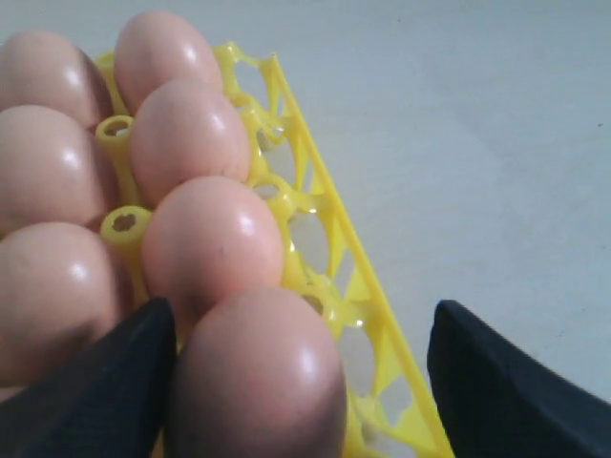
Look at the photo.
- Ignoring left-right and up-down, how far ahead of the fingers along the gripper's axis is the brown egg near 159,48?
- Approximately 81 millimetres
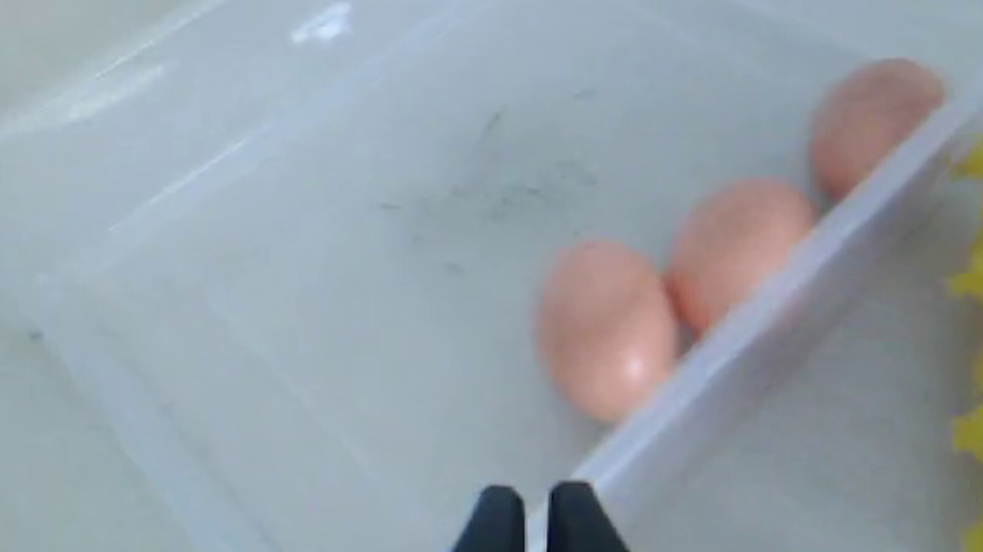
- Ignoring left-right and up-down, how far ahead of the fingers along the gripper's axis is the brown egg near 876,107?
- Approximately 170 millimetres
